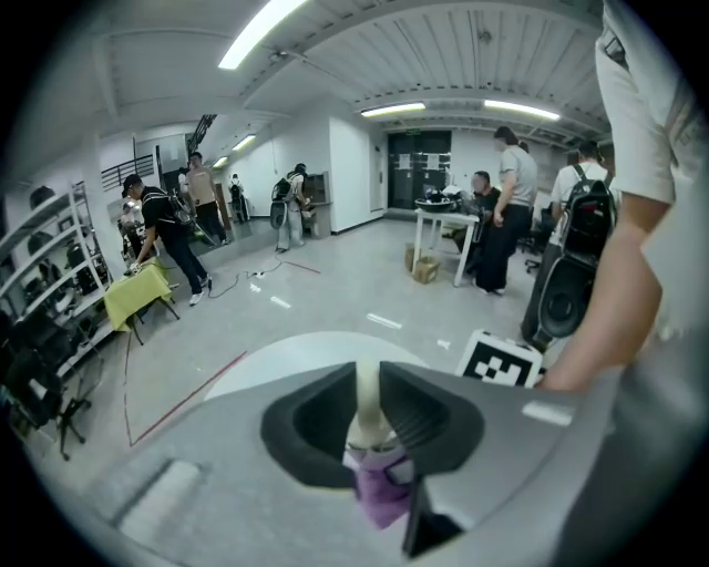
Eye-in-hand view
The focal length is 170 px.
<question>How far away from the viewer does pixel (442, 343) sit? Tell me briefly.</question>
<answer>Maybe 1.16 meters.</answer>
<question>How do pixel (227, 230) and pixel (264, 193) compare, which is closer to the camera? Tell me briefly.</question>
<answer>The closer one is pixel (227, 230).</answer>
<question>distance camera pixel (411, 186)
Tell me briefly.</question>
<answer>I'd say 4.36 meters.</answer>
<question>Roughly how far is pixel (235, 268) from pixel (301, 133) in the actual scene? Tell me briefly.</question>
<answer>About 2.93 meters, straight-line.</answer>
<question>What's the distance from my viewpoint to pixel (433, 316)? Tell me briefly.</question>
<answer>Roughly 1.41 meters.</answer>
